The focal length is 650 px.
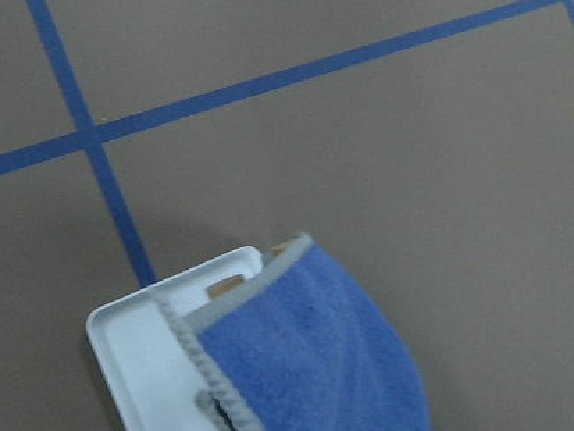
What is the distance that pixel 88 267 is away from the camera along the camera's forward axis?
329 millimetres

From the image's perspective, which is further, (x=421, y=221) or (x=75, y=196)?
(x=421, y=221)

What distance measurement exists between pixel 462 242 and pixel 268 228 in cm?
13.9

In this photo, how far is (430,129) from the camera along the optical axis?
1.439 ft

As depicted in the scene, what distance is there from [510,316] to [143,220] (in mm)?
256

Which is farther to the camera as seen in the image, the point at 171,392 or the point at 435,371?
the point at 435,371

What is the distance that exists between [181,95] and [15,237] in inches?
4.74

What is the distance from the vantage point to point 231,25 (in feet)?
1.26

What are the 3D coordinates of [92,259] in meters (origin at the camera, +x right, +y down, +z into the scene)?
(-0.101, 0.023, 0.331)

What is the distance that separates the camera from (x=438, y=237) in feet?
1.41

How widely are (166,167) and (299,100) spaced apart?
9.7 centimetres

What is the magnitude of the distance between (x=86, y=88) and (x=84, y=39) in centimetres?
2.8

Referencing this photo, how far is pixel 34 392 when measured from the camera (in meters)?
0.31

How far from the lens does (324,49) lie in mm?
411

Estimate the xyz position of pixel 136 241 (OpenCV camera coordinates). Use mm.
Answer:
(-80, 14, 342)

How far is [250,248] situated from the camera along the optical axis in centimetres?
37.0

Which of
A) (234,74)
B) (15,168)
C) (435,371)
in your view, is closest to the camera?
(15,168)

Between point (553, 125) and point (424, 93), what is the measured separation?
0.374 ft

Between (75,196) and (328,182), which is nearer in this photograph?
(75,196)

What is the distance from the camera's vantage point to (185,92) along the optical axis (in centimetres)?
36.6

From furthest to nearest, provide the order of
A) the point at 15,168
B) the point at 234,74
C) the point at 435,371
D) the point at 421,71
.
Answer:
the point at 421,71, the point at 435,371, the point at 234,74, the point at 15,168

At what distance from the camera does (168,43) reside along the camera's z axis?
36.6cm

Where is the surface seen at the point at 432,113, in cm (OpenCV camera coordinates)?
(9.7, -6.9, 44.2)
